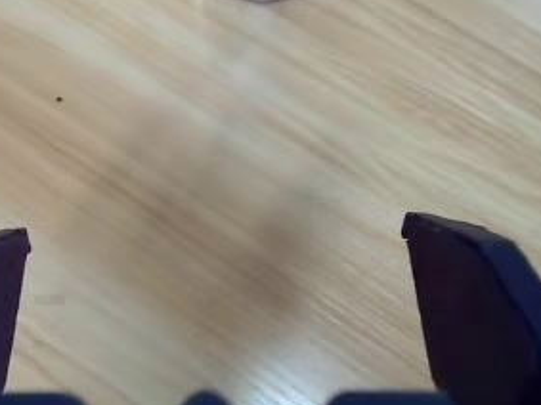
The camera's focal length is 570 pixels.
**Question:** What's the depth to point 480,369? Reply in plain English.
**Answer:** Point 480,369 lies at roughly 9.1 centimeters from the camera.

**Question:** How far is point 207,375 from where the picture was taken? Reply in plain English.
**Answer:** The z-distance from the camera to point 207,375 is 23.8 centimeters.

**Question:** Point 484,329 vs point 136,86, which is nearer the lens? Reply in plain English.
**Answer:** Of point 484,329 and point 136,86, the shallower in depth is point 484,329.

